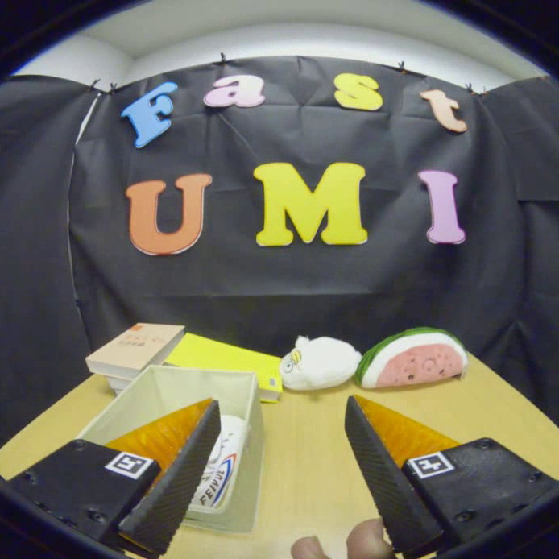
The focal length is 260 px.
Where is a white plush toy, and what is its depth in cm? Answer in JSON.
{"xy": [319, 365], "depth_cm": 53.3}
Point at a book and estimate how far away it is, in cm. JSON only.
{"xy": [200, 353], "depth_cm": 55.2}
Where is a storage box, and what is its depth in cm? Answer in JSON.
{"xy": [165, 389], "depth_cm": 38.9}
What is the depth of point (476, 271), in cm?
77.3
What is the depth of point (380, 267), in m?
0.779
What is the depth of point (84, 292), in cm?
78.5
